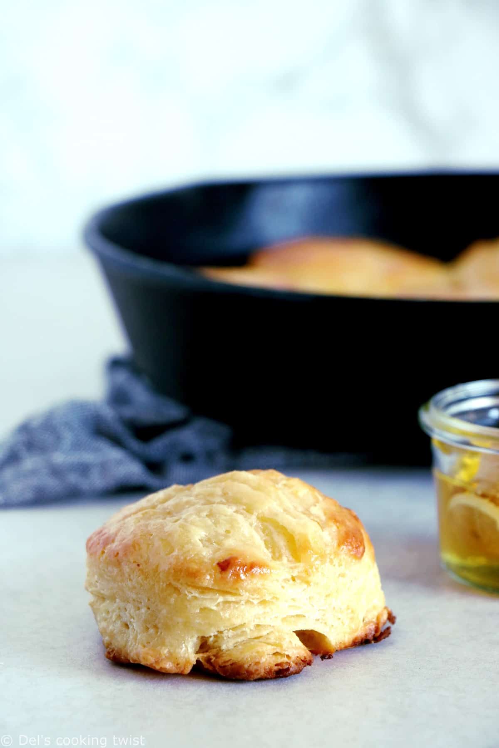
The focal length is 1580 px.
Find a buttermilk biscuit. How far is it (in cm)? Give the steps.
Pixel: (234, 577)
Opposite edges: (88, 579), (378, 575)
Span in pixels = √((378 − 88)² + (579 − 575)²) = 290 px
True span ≈ 6.5 cm
Depth = focal length × true span / span in pixels = 1580 × 6.5 / 290 = 35.4 cm
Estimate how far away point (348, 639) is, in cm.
36.3
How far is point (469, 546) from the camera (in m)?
0.40
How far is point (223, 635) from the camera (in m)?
0.35
